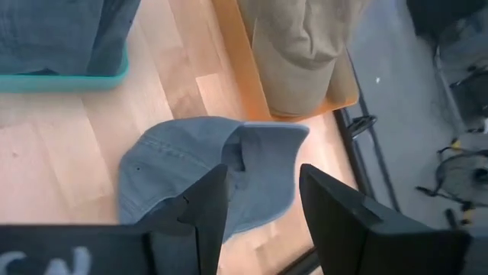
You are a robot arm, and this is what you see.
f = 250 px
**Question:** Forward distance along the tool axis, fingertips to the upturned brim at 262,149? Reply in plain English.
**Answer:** Depth-wise, along the approach, the upturned brim at 262,149 lies in front of the fingers by 23.0 cm.

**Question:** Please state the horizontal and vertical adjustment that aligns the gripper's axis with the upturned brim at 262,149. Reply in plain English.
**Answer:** The sideways and vertical offset from the gripper's axis to the upturned brim at 262,149 is 1.8 cm right and 8.6 cm down.

